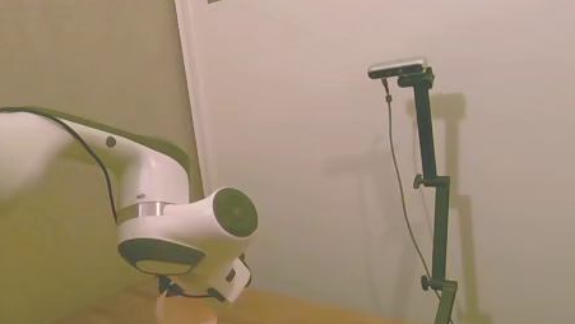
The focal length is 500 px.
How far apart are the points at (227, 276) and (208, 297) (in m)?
0.073
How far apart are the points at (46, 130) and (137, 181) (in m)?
0.140
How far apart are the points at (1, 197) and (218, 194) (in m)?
0.251
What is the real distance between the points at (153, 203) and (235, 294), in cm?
21.1
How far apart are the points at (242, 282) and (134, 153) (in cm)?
26.1
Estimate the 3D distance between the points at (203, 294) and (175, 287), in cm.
7.6
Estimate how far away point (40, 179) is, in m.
0.511
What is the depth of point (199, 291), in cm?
80.0
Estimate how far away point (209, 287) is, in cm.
73.5
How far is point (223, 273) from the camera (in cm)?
74.4
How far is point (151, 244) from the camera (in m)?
0.605
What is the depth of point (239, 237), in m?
0.619
